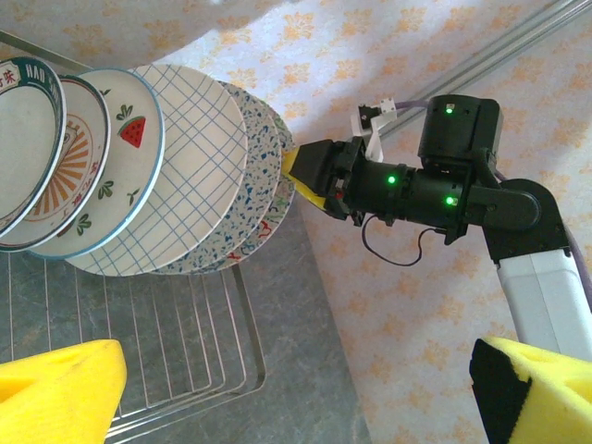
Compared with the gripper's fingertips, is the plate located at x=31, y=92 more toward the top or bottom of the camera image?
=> The plate located at x=31, y=92 is nearer the top of the camera image than the gripper's fingertips.
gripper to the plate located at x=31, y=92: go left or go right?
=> Left, I think.
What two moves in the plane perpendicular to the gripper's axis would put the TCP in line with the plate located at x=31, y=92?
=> Go 24.1 cm left and 3.6 cm up.
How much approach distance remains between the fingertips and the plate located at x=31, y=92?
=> About 27.2 cm, forward only.
